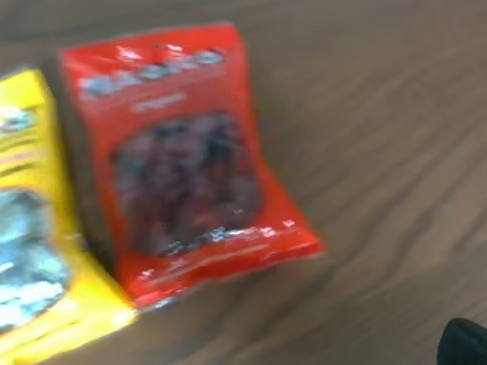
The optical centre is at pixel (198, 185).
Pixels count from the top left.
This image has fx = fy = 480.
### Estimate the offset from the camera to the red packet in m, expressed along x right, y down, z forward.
(0.005, 0.021, 0.252)

